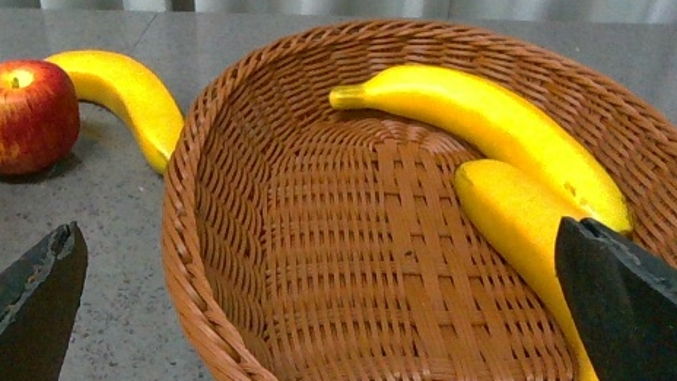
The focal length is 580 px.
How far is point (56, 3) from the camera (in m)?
0.652
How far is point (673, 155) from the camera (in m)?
0.293
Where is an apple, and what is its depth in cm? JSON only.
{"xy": [19, 105], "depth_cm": 35.1}
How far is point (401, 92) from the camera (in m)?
0.392
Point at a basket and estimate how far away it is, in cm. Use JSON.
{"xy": [345, 302], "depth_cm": 27.5}
